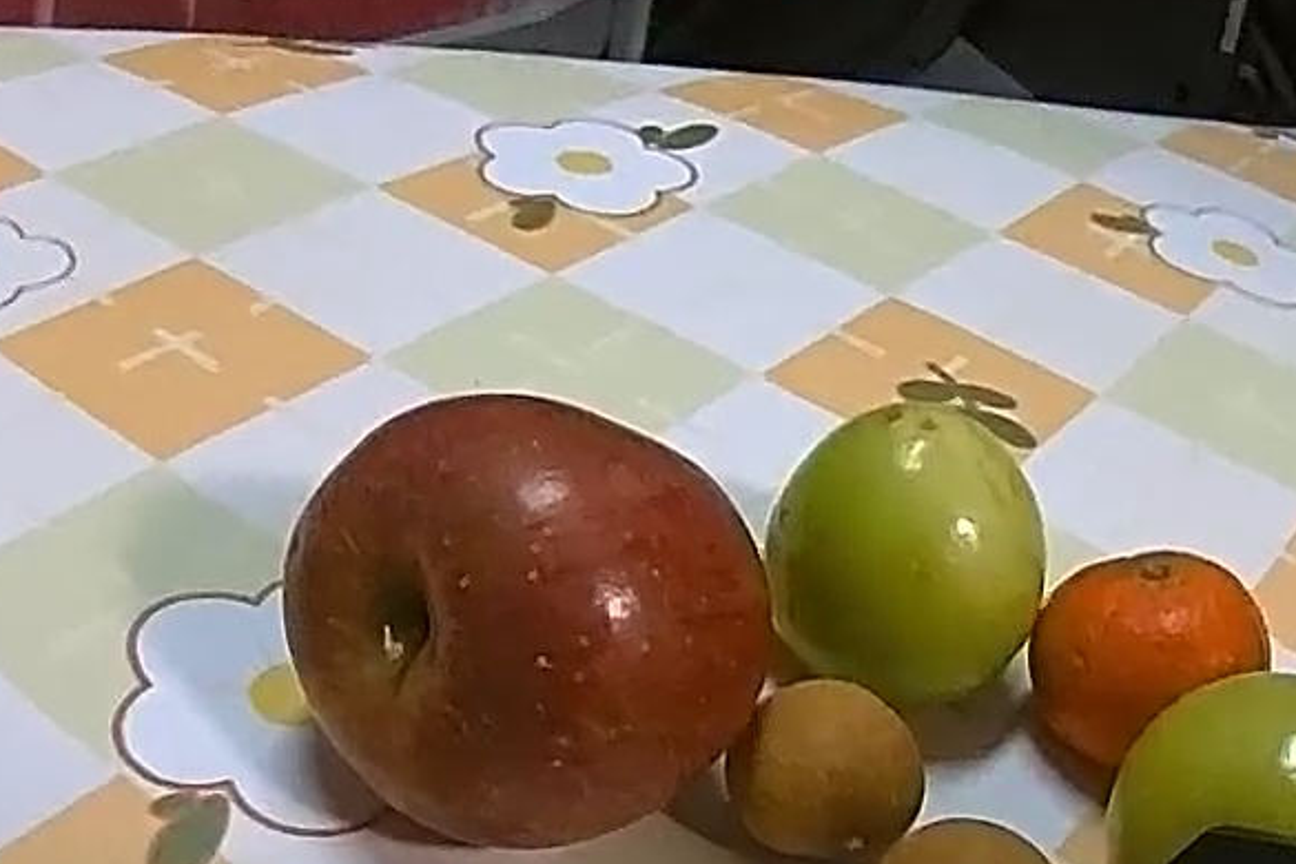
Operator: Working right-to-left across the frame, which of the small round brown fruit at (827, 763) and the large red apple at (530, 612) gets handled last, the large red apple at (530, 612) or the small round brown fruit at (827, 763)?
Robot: the large red apple
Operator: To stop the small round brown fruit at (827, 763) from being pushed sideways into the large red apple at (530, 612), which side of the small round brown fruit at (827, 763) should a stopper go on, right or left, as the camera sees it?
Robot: left
